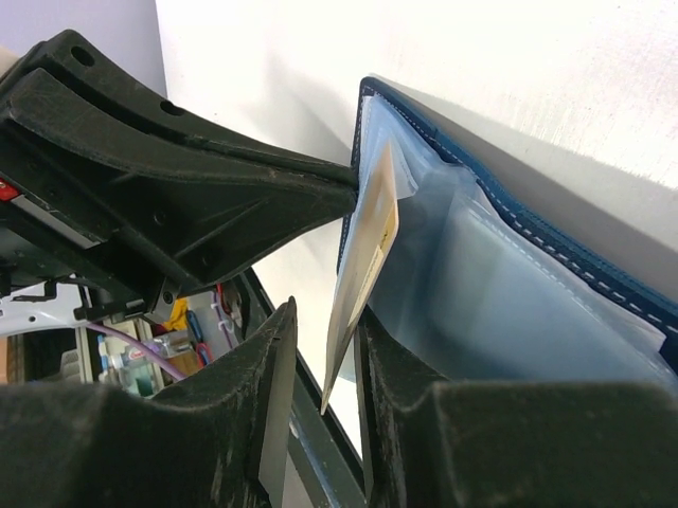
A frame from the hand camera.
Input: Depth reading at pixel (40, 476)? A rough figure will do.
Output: I'd estimate 3 cm.
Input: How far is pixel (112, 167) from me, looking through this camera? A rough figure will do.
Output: Estimated at 15 cm.
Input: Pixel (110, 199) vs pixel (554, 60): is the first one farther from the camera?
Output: yes
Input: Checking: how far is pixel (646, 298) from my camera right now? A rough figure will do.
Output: 9 cm, roughly.
